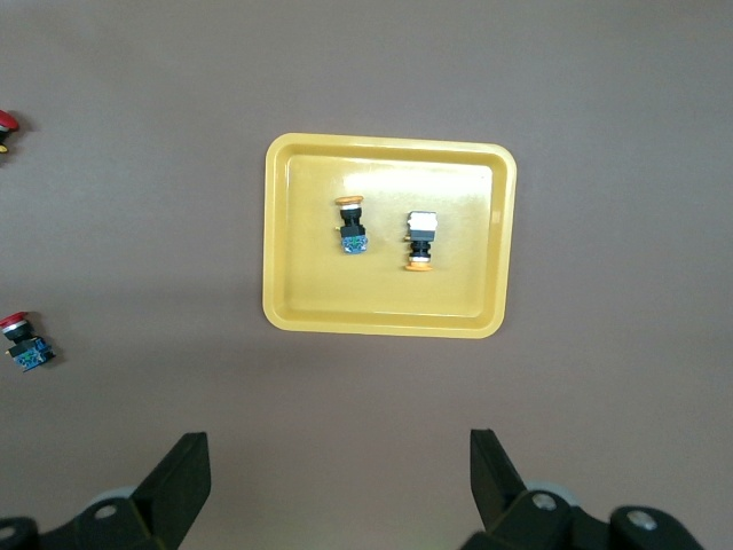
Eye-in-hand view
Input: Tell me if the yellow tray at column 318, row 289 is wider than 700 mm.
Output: No
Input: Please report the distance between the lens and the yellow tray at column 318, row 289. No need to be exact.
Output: 25 in or so.
